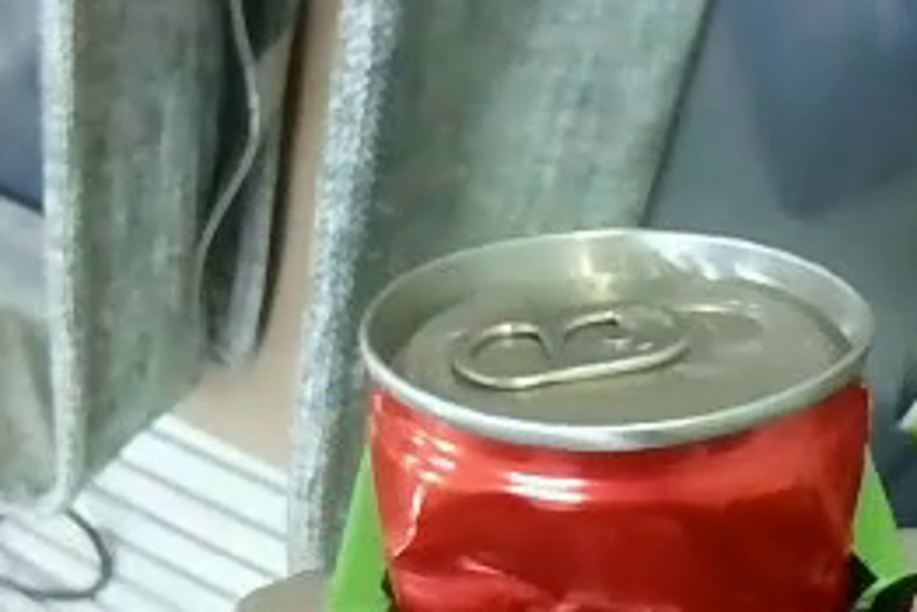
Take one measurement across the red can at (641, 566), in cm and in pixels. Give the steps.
Physical size ≈ 4.3 cm
Edges: (390, 566), (848, 566)
Size in the image = 848 − 390 = 458 px
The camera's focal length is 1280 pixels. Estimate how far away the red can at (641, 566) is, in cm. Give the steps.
Depth = focal length × physical size / size in the image = 1280 × 4.3 / 458 = 12.0 cm
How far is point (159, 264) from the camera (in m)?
0.318
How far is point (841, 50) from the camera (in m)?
0.254
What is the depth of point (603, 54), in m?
0.271
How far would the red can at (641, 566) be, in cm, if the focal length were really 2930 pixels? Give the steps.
Depth = focal length × physical size / size in the image = 2930 × 4.3 / 458 = 27.5 cm
